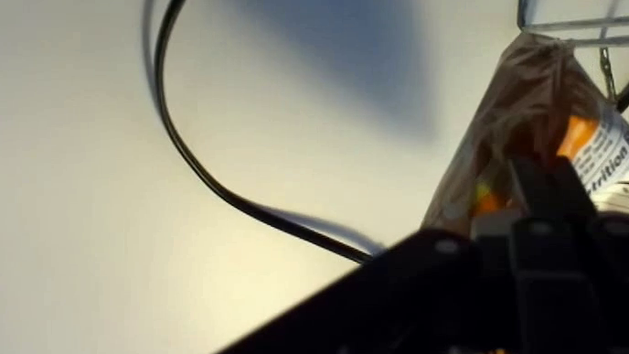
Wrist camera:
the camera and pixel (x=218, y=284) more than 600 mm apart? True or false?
false
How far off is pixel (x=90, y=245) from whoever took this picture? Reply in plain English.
375 mm, roughly.
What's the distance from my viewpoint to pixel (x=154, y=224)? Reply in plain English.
Roughly 381 mm from the viewpoint.
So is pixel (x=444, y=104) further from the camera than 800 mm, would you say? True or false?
false
